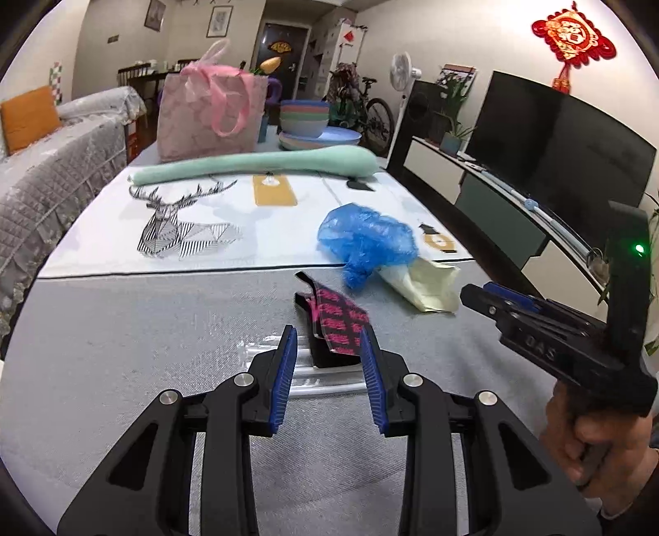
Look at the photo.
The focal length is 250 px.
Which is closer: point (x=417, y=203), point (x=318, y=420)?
point (x=318, y=420)
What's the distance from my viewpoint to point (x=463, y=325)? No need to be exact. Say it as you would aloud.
two hundred thirty-six millimetres
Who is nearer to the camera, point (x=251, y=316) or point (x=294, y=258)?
point (x=251, y=316)
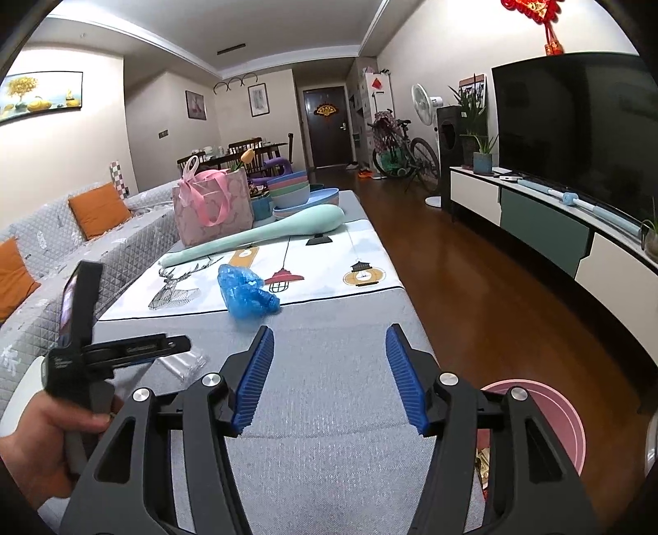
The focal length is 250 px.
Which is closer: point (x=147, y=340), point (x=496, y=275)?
point (x=147, y=340)
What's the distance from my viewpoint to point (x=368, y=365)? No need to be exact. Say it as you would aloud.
two hundred thirty-seven millimetres
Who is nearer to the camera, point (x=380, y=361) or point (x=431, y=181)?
point (x=380, y=361)
